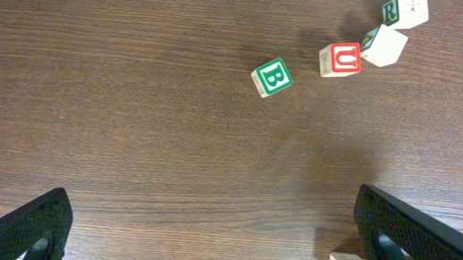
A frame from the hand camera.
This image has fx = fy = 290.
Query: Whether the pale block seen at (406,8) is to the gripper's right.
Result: Yep.
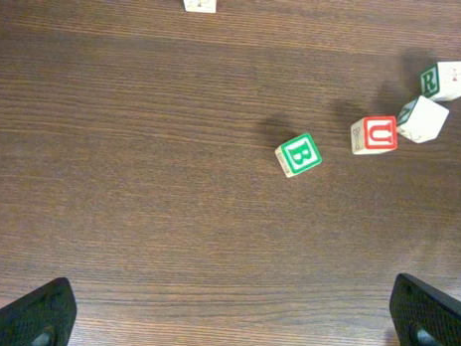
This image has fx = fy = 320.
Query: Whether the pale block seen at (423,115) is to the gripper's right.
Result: Yep.
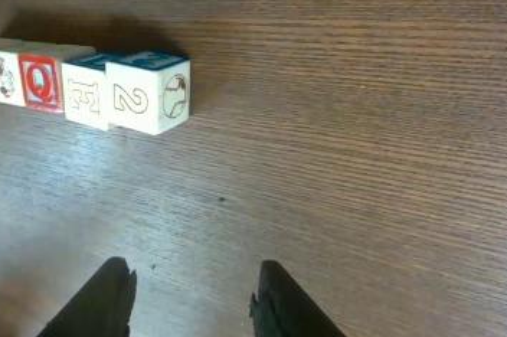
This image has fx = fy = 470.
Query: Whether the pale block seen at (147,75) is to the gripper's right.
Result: Nope.
